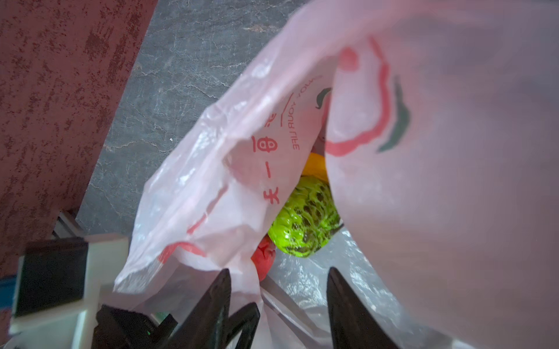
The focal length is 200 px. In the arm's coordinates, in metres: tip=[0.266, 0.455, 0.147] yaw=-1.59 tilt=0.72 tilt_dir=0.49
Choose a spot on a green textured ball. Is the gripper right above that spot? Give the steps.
Green textured ball: at (307, 222)
Spot straight below the gripper: (307, 249)
Offset right in the picture ≈ 0.002 m
Offset up in the picture ≈ 0.020 m
Picture right, in the arm's axes = (cos(yaw), sin(yaw)) = (cos(-1.59), sin(-1.59)) = (-0.019, -1.000)
Picture up, in the arm's axes = (-sin(yaw), cos(yaw)) = (1.000, -0.019)
Move = offset right × picture right + offset up × picture up = 0.002 × (-0.019, -1.000) + 0.020 × (1.000, -0.019) = (0.020, -0.002) m
Target = tip + move = (0.266, 0.455) + (0.020, -0.002) = (0.286, 0.453) m
Distance to move = √(0.020² + (-0.002)²) = 0.02010 m
Lined up (within 0.02 m)? 0.02010 ≥ 0.02, so no
